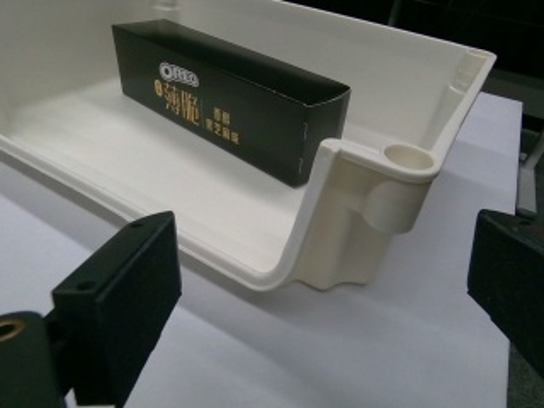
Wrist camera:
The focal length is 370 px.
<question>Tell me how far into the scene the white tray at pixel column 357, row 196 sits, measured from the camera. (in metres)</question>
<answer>0.124 metres from the camera.</answer>
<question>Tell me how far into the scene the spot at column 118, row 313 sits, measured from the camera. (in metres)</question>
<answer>0.068 metres from the camera.</answer>
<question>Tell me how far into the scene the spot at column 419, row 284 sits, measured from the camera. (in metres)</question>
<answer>0.182 metres from the camera.</answer>
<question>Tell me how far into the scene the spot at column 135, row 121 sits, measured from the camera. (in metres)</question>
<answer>0.285 metres from the camera.</answer>
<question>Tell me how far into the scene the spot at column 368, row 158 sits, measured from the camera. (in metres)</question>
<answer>0.111 metres from the camera.</answer>
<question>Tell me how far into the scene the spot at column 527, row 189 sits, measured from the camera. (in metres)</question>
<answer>1.591 metres from the camera.</answer>
